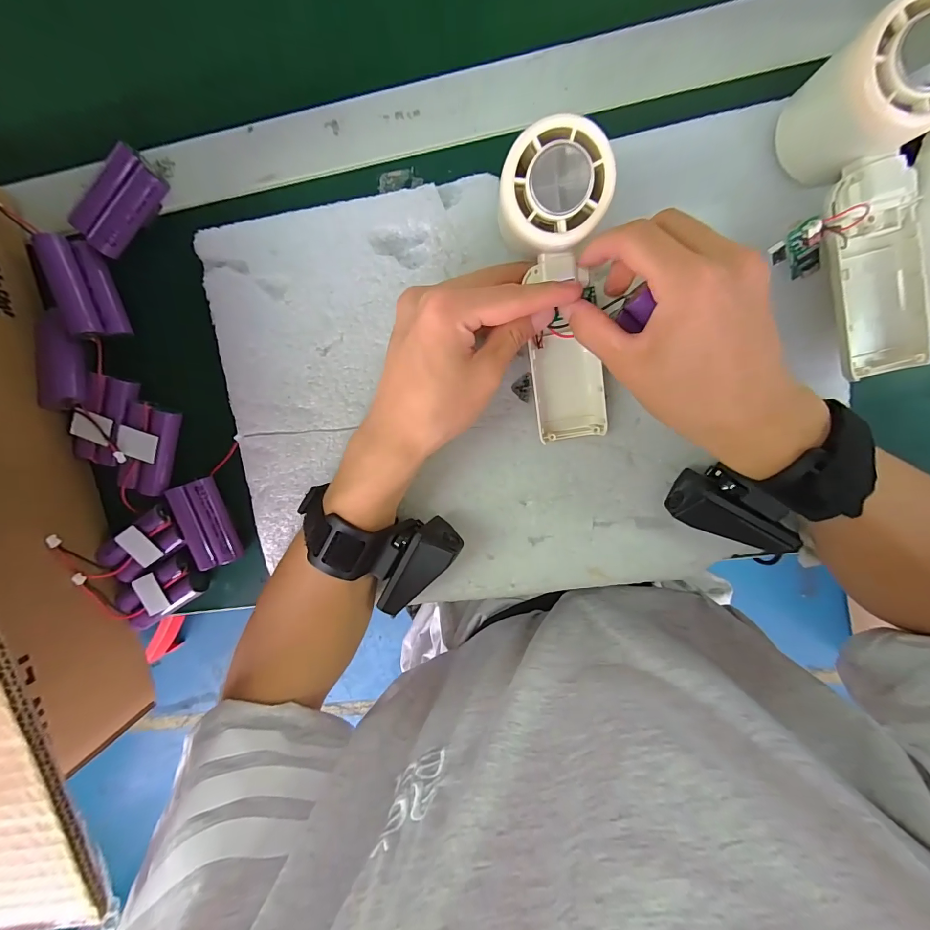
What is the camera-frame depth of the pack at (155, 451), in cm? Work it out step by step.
Edge pixels: (154, 407), (138, 493)
Physical size across the view: about 6.6 cm
Size in pixels = sqrt((154 - 138)^2 + (493 - 407)^2) = 87 px
Focal length: about 390 px
Depth = focal length * physical size / size in pixels = 390 * 6.6 / 87 = 29.6 cm
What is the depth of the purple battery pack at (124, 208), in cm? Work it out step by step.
Edge pixels: (147, 164), (88, 243)
Physical size across the view: about 6.8 cm
Size in pixels = sqrt((147 - 88)^2 + (243 - 164)^2) = 99 px
Depth = focal length * physical size / size in pixels = 390 * 6.8 / 99 = 26.8 cm
